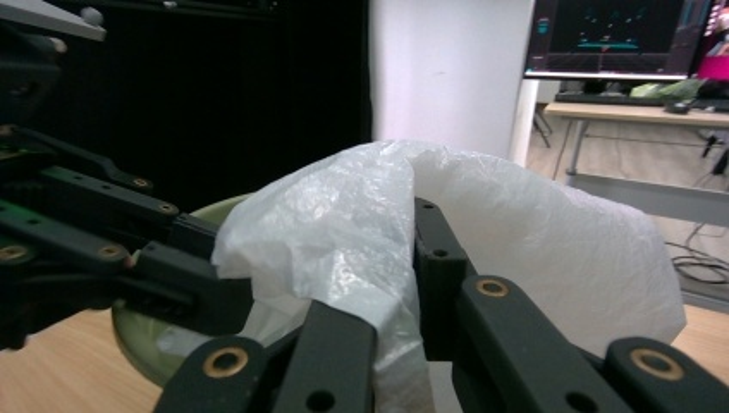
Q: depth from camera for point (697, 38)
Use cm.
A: It's 140.0 cm away.
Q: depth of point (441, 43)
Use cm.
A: 173.3 cm or so.
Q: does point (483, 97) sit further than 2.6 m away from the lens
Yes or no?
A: no
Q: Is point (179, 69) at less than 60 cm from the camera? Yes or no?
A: no
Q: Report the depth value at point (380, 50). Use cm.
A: It's roughly 185.3 cm from the lens.
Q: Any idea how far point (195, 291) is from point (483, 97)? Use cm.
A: Just about 180.9 cm.
